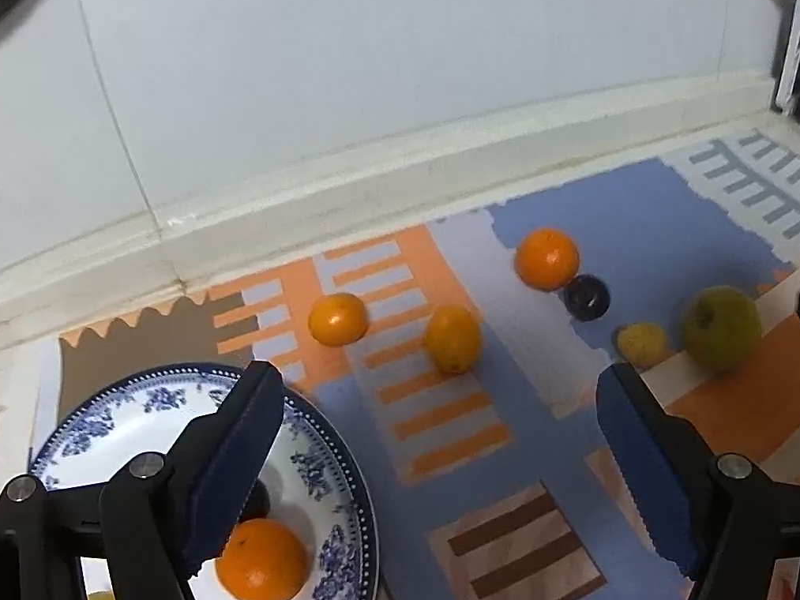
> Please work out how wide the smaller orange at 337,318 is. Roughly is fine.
4 centimetres
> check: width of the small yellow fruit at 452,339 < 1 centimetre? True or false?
false
